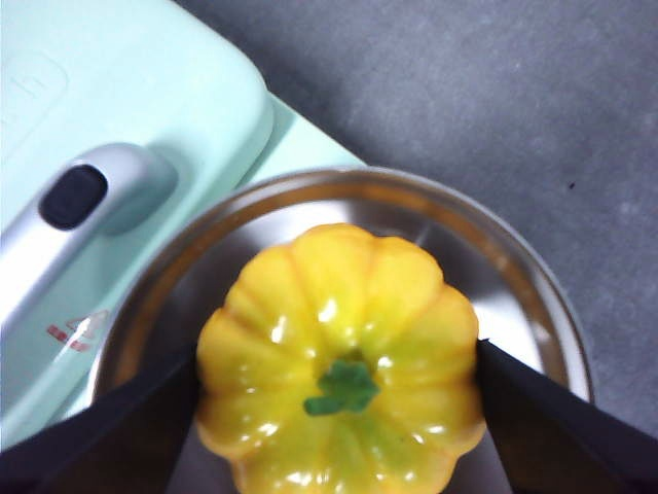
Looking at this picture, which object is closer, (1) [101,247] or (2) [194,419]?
(2) [194,419]

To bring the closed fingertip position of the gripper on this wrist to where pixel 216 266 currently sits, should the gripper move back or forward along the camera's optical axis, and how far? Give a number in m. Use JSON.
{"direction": "forward", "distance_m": 0.032}

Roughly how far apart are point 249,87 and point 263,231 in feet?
0.260

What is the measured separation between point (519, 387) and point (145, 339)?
10.9 cm

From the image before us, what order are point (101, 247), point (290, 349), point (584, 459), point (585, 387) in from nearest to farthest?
point (584, 459) → point (290, 349) → point (585, 387) → point (101, 247)

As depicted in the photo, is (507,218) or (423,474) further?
(507,218)

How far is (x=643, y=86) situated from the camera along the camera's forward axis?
31.2 centimetres

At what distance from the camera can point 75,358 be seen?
0.625 ft

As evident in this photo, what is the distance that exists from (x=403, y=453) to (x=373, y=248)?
0.149ft

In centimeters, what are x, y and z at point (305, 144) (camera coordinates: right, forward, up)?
(-1.6, 23.0, 5.0)

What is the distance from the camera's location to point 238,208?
0.148 m

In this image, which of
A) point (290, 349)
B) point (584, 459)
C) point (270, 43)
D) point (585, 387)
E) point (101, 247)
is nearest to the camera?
point (584, 459)

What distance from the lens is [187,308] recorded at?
154 mm

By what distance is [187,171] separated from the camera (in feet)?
0.635

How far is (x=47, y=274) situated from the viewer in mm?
151

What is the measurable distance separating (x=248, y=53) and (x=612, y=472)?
0.957 ft

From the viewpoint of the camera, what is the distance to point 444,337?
0.344ft

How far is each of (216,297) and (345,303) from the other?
0.071 metres

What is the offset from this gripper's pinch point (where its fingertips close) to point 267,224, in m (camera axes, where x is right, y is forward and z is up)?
(-0.024, 0.033, 0.037)

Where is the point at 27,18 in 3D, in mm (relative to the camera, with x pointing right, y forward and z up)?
(-128, 191, 94)

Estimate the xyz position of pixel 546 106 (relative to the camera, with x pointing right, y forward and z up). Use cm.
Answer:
(13.7, 30.6, 9.1)

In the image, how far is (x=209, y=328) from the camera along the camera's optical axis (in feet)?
0.348

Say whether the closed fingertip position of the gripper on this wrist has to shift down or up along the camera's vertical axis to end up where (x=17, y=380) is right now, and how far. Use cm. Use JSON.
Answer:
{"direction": "down", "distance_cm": 2.3}

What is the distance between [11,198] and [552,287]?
7.88 inches

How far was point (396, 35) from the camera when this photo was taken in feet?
0.994

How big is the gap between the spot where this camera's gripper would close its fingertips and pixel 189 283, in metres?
0.060

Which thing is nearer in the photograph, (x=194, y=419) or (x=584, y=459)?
(x=584, y=459)
